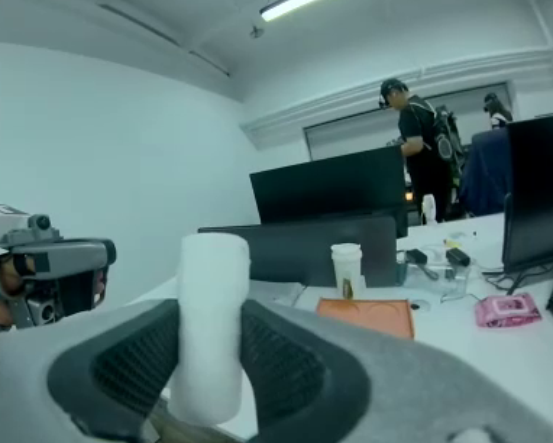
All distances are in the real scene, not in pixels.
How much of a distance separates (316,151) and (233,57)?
2.274m

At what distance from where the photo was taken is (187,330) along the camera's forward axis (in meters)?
0.100

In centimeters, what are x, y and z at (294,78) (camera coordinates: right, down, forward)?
(40.9, -231.6, 325.2)

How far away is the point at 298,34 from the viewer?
2.961 m

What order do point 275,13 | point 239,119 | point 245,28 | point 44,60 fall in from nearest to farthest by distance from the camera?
point 44,60 → point 275,13 → point 245,28 → point 239,119

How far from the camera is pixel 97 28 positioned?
47.04 inches

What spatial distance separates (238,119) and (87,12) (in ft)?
8.950

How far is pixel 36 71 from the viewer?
74.4cm

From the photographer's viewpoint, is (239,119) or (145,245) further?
(239,119)

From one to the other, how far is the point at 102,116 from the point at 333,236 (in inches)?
76.03

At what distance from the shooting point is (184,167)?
2184 mm

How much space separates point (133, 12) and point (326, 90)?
2.934 meters

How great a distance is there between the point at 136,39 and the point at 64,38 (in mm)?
957

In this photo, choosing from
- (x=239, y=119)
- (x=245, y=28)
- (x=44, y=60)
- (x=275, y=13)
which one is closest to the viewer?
(x=44, y=60)

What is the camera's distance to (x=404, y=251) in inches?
38.55

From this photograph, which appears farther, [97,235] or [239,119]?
[239,119]

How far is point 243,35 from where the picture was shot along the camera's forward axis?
8.913 ft

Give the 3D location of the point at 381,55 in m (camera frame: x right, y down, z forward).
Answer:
(1.716, -2.340, 2.742)

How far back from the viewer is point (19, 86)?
2.130 ft

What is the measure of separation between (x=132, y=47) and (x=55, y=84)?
3.806ft

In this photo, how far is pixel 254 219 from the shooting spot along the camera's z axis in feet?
11.289

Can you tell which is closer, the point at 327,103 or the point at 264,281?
the point at 264,281

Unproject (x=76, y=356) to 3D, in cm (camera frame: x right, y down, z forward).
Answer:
(-5.3, 4.2, 4.1)
